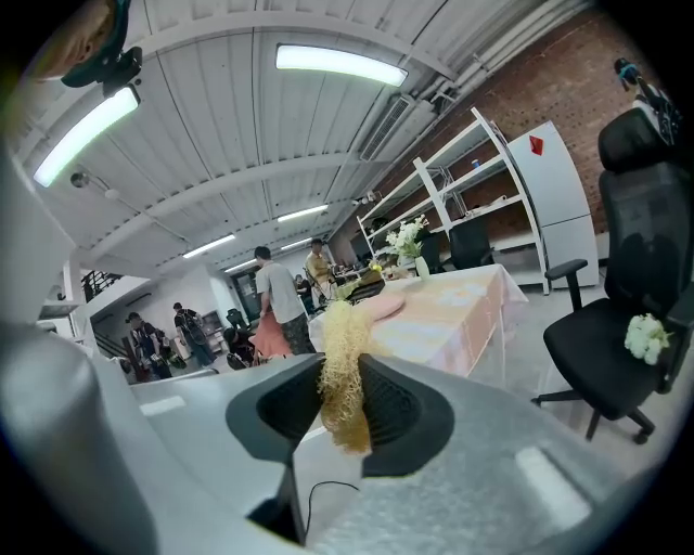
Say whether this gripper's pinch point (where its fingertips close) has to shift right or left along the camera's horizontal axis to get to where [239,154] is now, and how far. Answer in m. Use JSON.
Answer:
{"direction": "left", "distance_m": 1.353}

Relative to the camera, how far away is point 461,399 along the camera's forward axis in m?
0.04

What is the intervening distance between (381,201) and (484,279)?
9.659 ft

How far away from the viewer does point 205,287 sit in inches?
157.57

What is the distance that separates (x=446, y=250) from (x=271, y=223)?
4034 mm

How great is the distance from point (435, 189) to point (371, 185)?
6.951ft

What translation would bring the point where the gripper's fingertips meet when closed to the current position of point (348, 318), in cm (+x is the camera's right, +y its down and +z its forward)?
(1.1, -2.0, 1.0)

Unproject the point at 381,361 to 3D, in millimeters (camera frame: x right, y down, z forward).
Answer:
(23, 53, 90)

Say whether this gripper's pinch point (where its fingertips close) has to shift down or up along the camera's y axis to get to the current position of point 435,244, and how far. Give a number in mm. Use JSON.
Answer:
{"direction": "up", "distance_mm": 416}

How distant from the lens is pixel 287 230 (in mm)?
4872

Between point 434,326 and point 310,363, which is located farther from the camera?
point 434,326

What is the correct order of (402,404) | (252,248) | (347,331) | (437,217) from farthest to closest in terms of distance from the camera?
1. (252,248)
2. (437,217)
3. (347,331)
4. (402,404)

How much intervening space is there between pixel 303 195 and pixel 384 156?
191.8cm

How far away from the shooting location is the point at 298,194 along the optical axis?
3.31 metres

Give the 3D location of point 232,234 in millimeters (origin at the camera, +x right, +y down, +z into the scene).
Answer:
(-2244, -770, 2909)

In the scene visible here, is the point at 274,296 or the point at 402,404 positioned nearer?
the point at 402,404

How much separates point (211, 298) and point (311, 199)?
4.06m

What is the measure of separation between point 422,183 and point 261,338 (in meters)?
3.35

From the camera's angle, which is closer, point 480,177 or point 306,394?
point 306,394

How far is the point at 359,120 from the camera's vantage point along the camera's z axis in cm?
184.9

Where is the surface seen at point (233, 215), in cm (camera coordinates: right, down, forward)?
(-226.8, -119.0, 291.8)

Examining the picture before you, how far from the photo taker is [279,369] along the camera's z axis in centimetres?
7.7

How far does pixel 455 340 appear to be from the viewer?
0.30 meters

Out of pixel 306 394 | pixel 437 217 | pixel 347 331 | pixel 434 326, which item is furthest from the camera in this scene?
pixel 437 217

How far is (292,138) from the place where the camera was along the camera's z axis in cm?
179.3

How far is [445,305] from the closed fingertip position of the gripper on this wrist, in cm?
46.4

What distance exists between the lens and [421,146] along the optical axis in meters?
2.17
